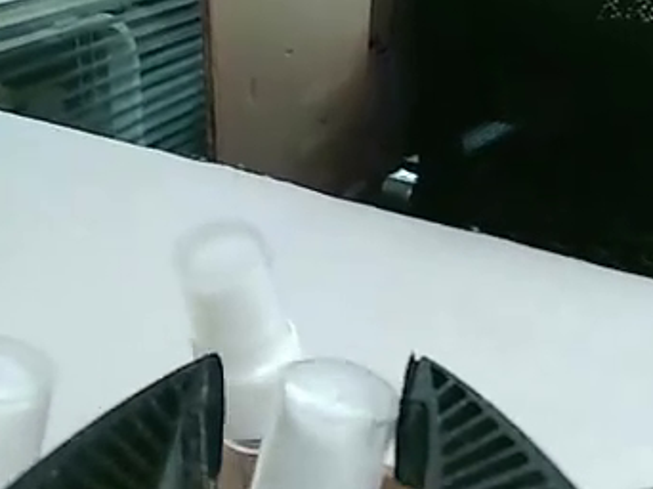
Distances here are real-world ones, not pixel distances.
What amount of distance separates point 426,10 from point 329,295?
1.086ft

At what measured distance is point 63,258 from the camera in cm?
45.7

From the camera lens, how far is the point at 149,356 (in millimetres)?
383

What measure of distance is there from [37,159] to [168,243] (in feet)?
0.49

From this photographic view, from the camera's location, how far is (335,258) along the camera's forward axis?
48.6 centimetres

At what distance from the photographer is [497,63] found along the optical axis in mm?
684

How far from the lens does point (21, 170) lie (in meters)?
0.55

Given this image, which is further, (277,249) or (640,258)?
(640,258)

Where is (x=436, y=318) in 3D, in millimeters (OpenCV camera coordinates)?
(56, 38, 442)

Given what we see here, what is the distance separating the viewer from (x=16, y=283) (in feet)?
1.40

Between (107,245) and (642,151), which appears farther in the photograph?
(642,151)

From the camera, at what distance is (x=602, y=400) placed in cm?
39.5

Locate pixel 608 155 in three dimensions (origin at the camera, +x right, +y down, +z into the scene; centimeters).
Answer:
(21.9, -6.9, 68.0)

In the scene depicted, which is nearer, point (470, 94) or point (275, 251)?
point (275, 251)

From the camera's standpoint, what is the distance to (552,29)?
644 mm

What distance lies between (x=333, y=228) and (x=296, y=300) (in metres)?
0.09

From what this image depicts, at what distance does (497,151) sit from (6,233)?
0.41 metres

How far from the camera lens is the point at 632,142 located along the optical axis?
0.66m

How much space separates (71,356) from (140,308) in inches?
1.91

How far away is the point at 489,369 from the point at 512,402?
0.078ft

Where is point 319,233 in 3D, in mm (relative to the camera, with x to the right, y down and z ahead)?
(-4, -6, 511)
